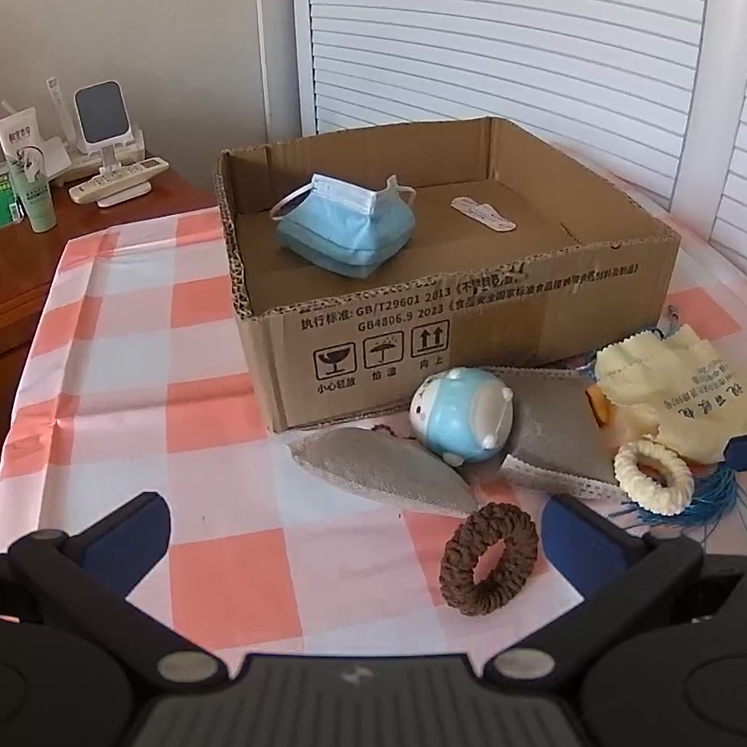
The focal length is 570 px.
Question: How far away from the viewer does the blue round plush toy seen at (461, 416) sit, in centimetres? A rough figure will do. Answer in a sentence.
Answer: The estimated depth of the blue round plush toy seen at (461, 416) from the camera is 25 cm.

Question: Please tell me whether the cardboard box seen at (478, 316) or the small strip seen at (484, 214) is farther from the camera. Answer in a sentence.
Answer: Of the cardboard box seen at (478, 316) and the small strip seen at (484, 214), the more remote from the camera is the small strip.

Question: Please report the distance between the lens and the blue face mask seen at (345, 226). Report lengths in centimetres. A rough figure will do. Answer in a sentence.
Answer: Relative to the camera, the blue face mask seen at (345, 226) sits at a depth of 35 cm.

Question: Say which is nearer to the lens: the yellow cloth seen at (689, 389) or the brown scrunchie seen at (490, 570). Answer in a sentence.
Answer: Of the two, the yellow cloth seen at (689, 389) and the brown scrunchie seen at (490, 570), the one nearest the camera is the brown scrunchie.

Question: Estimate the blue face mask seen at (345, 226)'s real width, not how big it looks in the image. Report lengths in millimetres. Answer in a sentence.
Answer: The physical width of the blue face mask seen at (345, 226) comes out to 60 mm.

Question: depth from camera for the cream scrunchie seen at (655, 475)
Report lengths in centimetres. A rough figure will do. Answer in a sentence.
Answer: Along the camera's viewing axis, the cream scrunchie seen at (655, 475) is 25 cm out.

